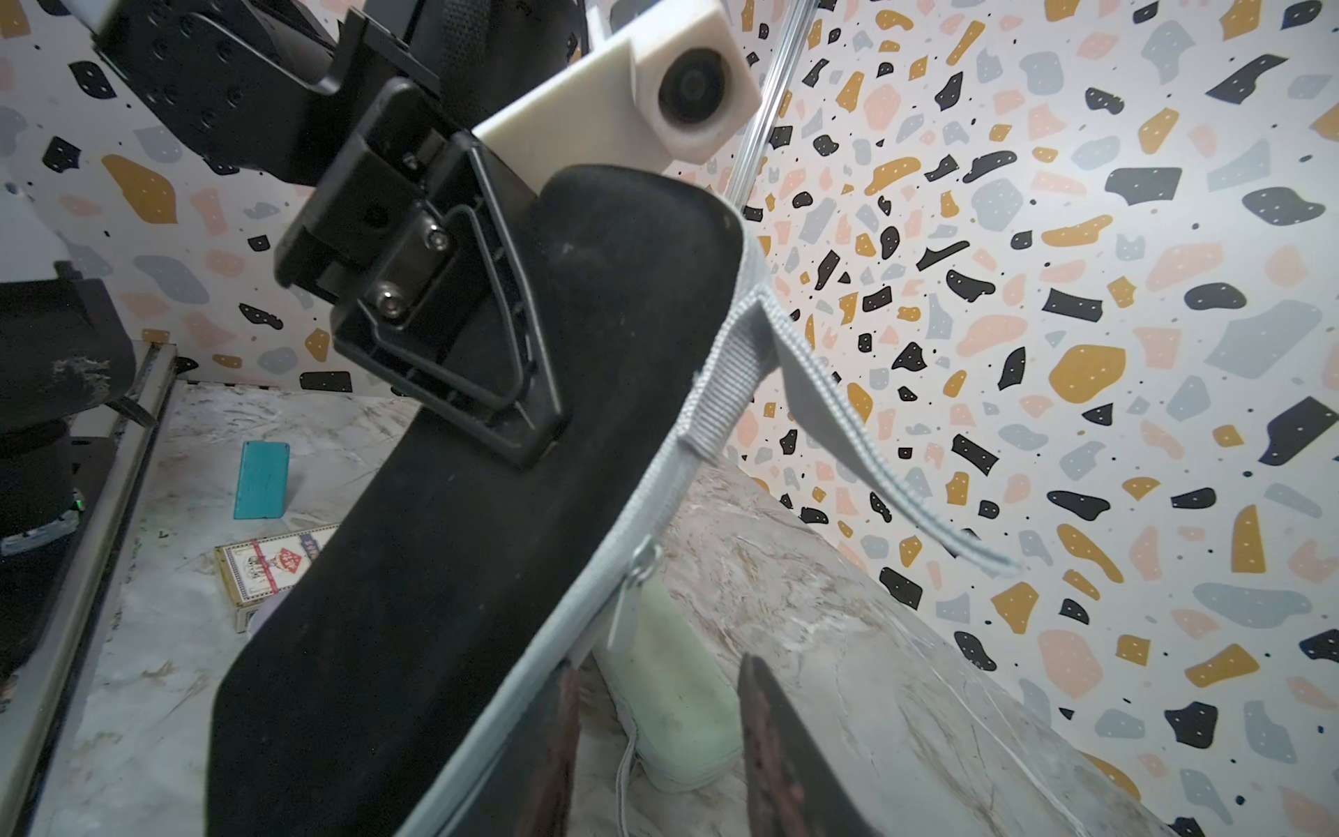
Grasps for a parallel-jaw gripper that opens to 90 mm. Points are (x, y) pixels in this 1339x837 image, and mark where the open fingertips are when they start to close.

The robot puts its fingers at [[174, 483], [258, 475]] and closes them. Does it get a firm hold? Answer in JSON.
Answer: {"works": false, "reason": "finger_hits_object"}

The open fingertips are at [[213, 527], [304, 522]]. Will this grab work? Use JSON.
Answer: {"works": false, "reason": "misses"}

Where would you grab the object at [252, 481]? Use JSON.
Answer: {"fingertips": [[218, 490], [303, 489]]}

